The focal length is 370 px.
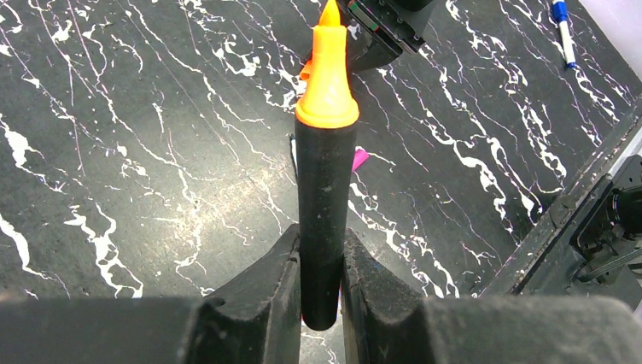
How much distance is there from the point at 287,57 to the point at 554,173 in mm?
351

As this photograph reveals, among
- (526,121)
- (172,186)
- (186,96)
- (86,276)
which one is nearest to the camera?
(86,276)

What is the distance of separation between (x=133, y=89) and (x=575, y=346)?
344mm

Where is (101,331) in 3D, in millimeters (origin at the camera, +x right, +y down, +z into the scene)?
(-19, 13, 32)

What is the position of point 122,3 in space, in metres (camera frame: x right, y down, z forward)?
(-0.175, -0.157, 0.327)

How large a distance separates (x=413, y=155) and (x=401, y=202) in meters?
0.055

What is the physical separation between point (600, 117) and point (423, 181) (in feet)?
1.075

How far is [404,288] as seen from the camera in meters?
0.084

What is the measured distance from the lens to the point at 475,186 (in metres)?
0.402

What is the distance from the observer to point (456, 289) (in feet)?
1.179

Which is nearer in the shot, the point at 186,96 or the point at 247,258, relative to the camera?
the point at 247,258

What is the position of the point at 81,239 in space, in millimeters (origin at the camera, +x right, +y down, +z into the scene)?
(-174, 42, 269)

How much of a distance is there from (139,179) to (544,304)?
0.307 metres

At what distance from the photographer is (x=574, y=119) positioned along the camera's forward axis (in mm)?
490

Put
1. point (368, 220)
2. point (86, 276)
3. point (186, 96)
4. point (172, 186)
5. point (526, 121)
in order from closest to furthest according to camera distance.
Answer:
point (86, 276), point (172, 186), point (186, 96), point (368, 220), point (526, 121)

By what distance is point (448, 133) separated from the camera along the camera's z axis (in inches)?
16.10

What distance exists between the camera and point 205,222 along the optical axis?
300 millimetres

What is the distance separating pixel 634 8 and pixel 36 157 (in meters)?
0.791

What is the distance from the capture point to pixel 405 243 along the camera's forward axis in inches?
13.95

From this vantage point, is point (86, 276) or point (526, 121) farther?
point (526, 121)

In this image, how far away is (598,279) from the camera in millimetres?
423

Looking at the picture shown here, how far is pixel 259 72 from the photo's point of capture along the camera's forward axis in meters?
0.353

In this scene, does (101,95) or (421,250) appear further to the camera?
(421,250)
